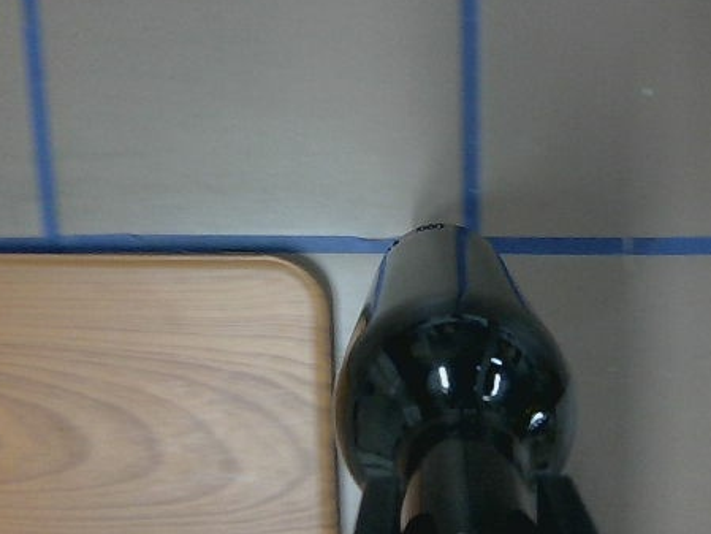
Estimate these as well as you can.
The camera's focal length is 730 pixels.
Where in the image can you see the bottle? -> (452, 369)
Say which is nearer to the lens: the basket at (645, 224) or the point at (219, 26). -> No basket in this image.
